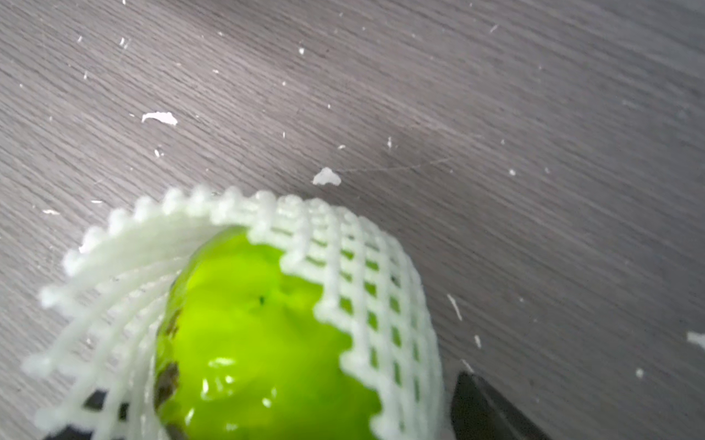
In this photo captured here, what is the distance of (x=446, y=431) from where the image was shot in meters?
0.144

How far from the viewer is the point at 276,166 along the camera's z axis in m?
0.143

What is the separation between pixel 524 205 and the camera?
0.462 feet

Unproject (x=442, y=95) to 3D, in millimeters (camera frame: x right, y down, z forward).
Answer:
(33, -44, 140)

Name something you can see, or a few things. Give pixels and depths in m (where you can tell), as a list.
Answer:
- desk (534, 77): 0.139 m
- custard apple (265, 363)

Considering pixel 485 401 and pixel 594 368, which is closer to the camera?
pixel 485 401

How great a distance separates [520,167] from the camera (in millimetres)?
140

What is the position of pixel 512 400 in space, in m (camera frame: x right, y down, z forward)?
(0.053, 0.057, 0.143)

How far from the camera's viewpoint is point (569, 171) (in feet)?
0.459

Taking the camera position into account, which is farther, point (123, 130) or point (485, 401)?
point (123, 130)

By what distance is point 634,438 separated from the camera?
0.142 metres

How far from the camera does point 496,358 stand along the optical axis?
143mm

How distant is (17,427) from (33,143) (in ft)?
0.380

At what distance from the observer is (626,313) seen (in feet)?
0.462

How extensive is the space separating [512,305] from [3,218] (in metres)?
0.214

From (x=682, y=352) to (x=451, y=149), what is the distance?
0.094m

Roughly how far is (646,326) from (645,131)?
0.061 m

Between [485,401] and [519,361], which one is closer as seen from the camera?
[485,401]
